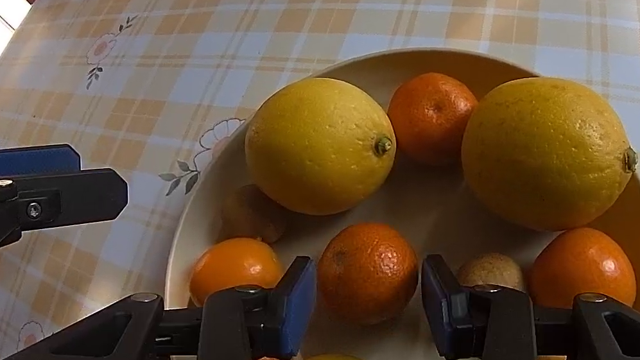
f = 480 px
the yellow fruit at x=319, y=138 width, estimated: 5.5 cm
the tangerine at x=369, y=266-the bowl closer to camera: The tangerine
the tangerine at x=369, y=266 est. width: 3.1 cm
